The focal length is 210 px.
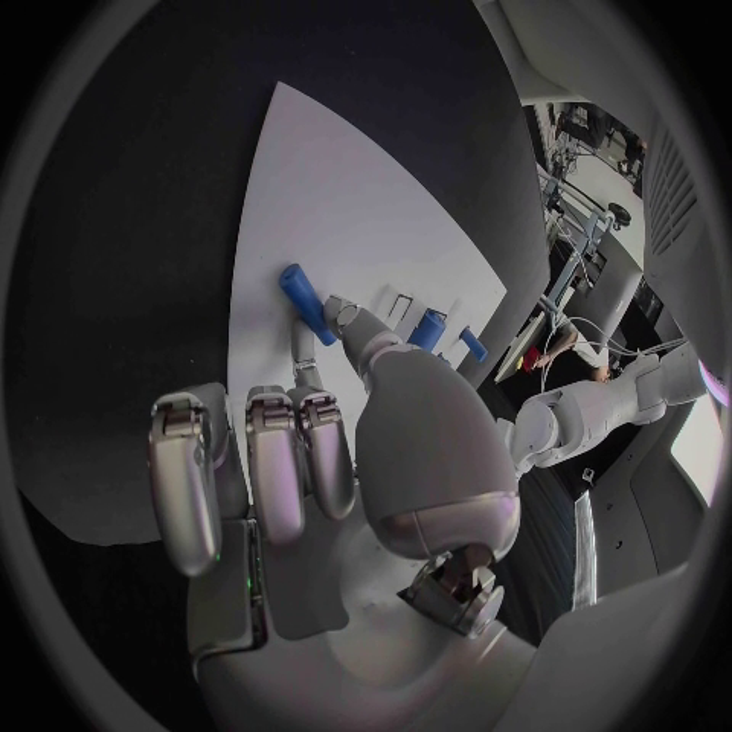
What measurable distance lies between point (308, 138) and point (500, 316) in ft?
1.441

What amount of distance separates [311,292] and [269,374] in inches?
2.48

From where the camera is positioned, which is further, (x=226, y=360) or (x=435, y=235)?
(x=435, y=235)

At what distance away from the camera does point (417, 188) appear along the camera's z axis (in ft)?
0.387

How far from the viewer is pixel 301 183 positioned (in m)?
0.085

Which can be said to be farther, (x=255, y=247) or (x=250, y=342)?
(x=250, y=342)

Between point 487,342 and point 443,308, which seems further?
point 487,342

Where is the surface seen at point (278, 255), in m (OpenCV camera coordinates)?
(-0.045, -0.048, 0.101)

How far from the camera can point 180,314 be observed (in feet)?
0.286

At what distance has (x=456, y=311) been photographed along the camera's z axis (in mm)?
237

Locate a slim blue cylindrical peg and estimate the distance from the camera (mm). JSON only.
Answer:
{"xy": [305, 302], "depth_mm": 116}

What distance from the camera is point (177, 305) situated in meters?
0.084

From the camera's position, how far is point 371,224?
11.9 centimetres

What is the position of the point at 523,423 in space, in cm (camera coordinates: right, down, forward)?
(29.4, 8.3, 29.6)

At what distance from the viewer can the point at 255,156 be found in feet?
0.217

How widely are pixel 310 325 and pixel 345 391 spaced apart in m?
0.092

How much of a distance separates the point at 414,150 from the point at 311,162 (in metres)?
0.068

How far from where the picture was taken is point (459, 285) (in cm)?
21.0
